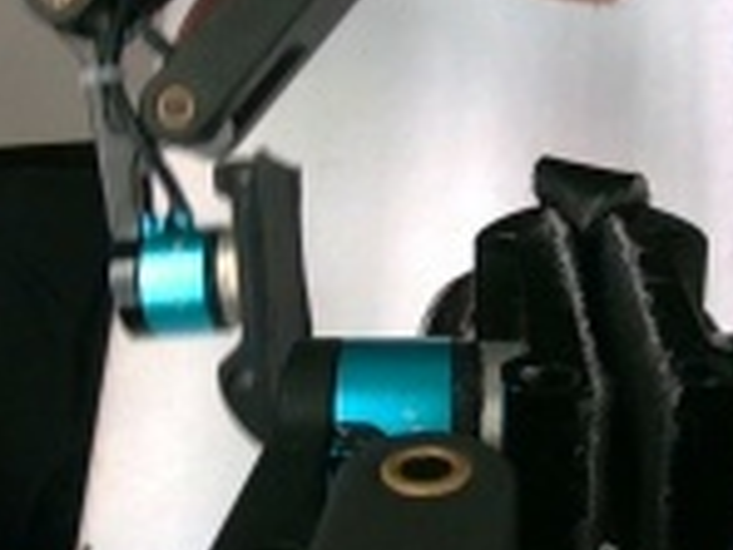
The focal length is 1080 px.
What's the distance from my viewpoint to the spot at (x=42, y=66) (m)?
1.255
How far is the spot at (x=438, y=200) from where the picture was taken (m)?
0.323
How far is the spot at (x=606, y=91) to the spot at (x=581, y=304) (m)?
0.237
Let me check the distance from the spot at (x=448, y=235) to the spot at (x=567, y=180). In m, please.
0.171
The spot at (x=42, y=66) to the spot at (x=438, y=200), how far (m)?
1.031
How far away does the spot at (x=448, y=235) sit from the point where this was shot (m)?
0.318
